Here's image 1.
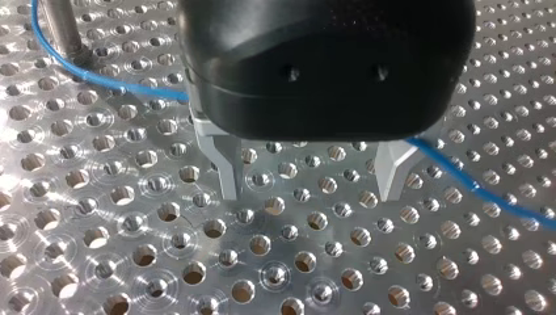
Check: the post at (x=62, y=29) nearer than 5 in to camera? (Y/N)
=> N
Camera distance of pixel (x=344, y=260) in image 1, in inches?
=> About 6.6 in from the camera.
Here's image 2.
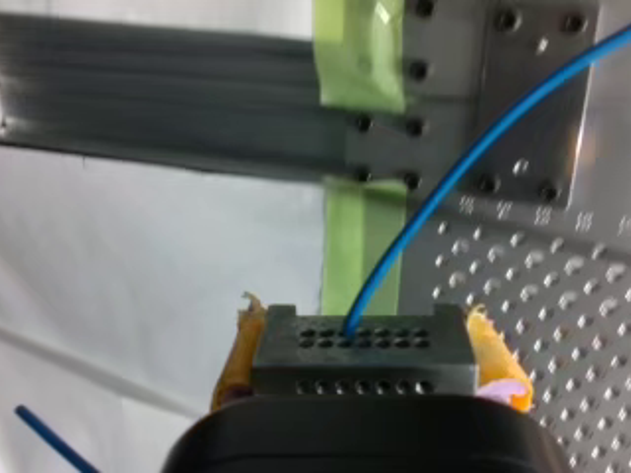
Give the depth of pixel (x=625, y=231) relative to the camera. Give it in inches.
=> Somewhere near 11.3 in.
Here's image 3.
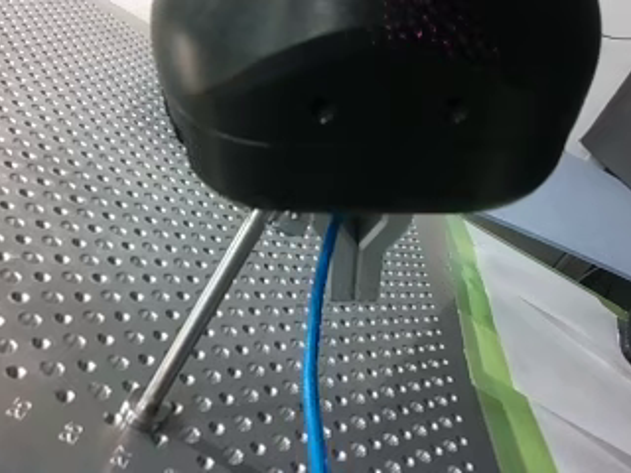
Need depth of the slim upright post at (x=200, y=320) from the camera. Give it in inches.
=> I'd say 8.6 in.
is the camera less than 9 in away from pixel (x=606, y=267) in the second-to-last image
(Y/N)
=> N
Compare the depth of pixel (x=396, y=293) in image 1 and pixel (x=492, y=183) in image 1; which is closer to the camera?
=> It looks like pixel (x=396, y=293) in image 1 is nearer.
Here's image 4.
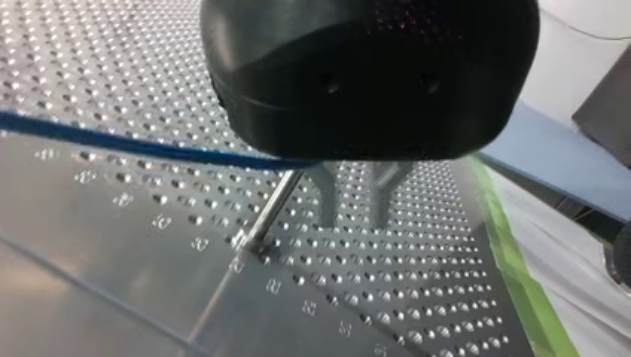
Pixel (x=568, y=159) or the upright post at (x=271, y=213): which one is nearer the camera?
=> The upright post at (x=271, y=213) is the nearer one.
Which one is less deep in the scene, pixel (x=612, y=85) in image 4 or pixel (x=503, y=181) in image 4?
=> The nearer one is pixel (x=503, y=181) in image 4.
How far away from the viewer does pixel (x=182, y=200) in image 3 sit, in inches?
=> Approximately 16.7 in.
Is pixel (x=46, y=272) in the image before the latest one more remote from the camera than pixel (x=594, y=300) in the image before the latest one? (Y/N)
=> N
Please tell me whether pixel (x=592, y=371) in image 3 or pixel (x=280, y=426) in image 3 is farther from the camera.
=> Pixel (x=592, y=371) in image 3 is more distant.
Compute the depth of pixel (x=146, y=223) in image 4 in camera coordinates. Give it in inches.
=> It's about 8.0 in away.
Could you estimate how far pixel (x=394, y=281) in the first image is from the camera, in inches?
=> Depth: 6.6 in.
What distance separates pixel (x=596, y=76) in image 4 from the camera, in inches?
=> Around 52.7 in.
